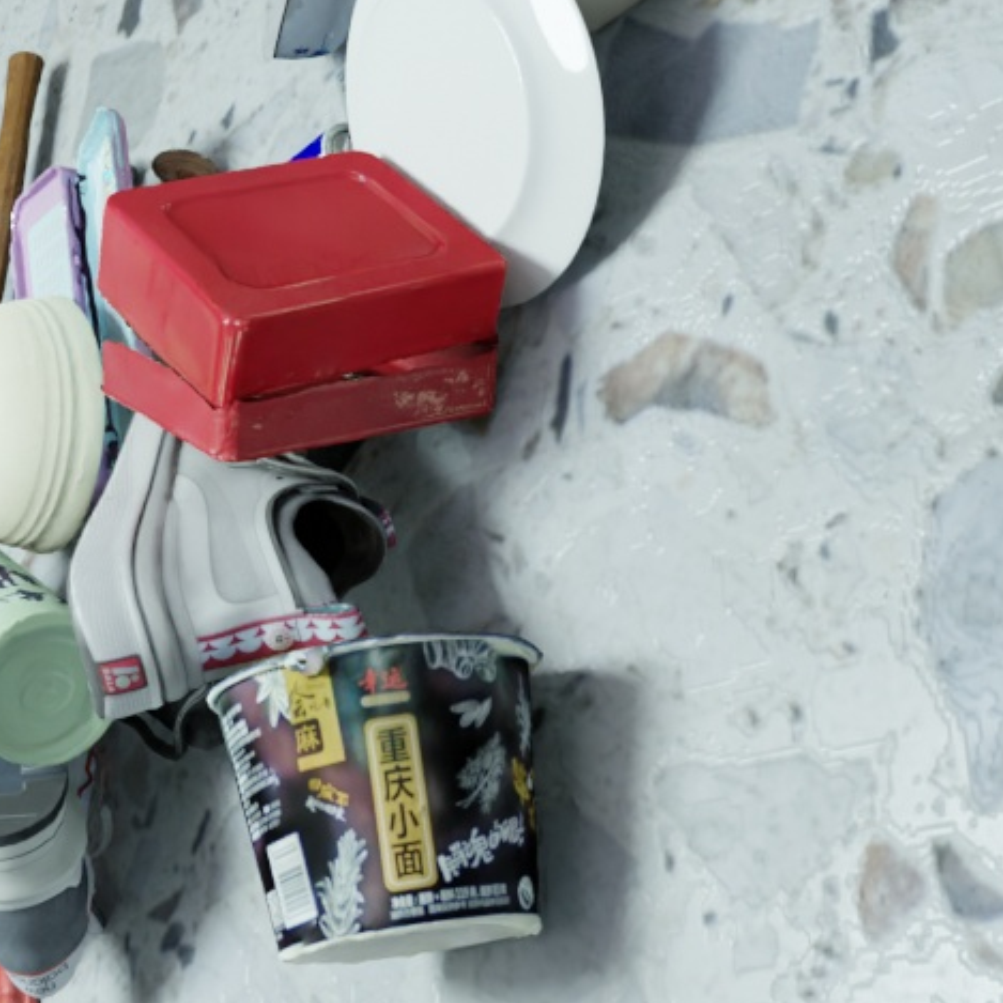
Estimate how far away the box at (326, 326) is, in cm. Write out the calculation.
Edge pixels: (95, 280), (506, 280)
Real span across the view ~ 18.8 cm
Span in the image = 506 - 95 = 411 px
Focal length ~ 1960 px
Distance = focal length * real span / span in the image = 1960 * 18.8 / 411 = 89.7 cm
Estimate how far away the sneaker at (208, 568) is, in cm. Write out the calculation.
Edge pixels: (68, 558), (384, 558)
Real span across the view ~ 14.6 cm
Span in the image = 384 - 68 = 316 px
Distance = focal length * real span / span in the image = 1960 * 14.6 / 316 = 90.6 cm
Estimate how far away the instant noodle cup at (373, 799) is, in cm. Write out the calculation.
Edge pixels: (204, 700), (531, 700)
Real span across the view ~ 13.2 cm
Span in the image = 531 - 204 = 327 px
Distance = focal length * real span / span in the image = 1960 * 13.2 / 327 = 79.1 cm
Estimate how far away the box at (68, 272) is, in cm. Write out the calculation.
Edge pixels: (109, 109), (99, 486)
Real span across the view ~ 22.0 cm
Span in the image = sqrt((109 - 99)**2 + (486 - 109)**2) = 377 px
Distance = focal length * real span / span in the image = 1960 * 22.0 / 377 = 114.4 cm
